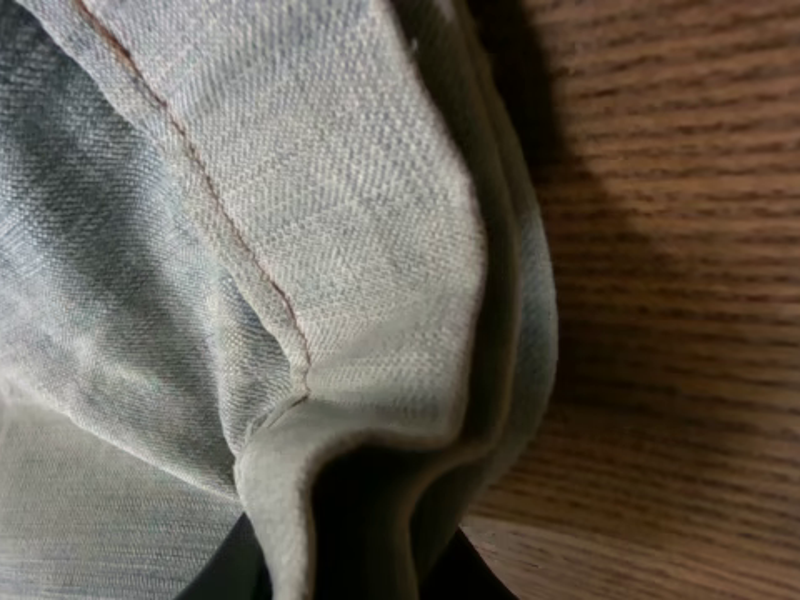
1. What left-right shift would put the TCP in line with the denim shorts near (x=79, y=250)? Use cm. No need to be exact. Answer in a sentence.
The off-center distance of the denim shorts near (x=79, y=250) from the gripper centerline is 5 cm left.
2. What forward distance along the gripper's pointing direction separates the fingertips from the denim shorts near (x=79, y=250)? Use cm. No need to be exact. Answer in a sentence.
In the gripper's forward direction, the gap from the tips to the denim shorts near (x=79, y=250) measures 2 cm.
